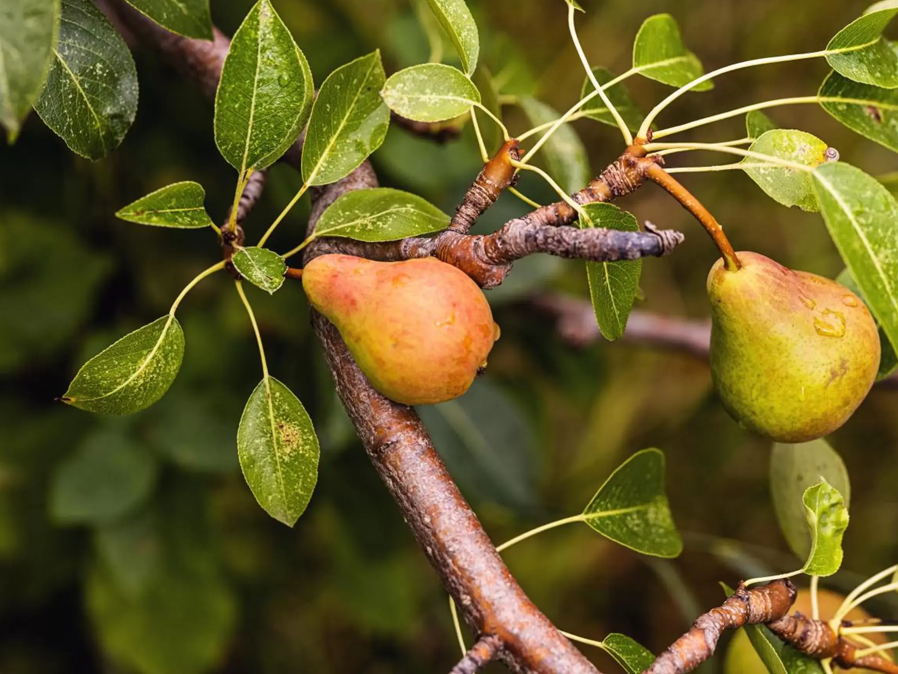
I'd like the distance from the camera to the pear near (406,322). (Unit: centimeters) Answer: about 49.3 cm
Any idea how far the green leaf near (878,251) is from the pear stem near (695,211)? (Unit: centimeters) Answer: about 7.1 cm
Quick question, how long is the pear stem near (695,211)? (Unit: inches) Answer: about 1.9 in
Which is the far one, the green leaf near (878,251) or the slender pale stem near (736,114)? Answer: the slender pale stem
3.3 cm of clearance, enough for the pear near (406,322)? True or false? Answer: false
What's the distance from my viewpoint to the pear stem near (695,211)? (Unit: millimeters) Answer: about 510 mm
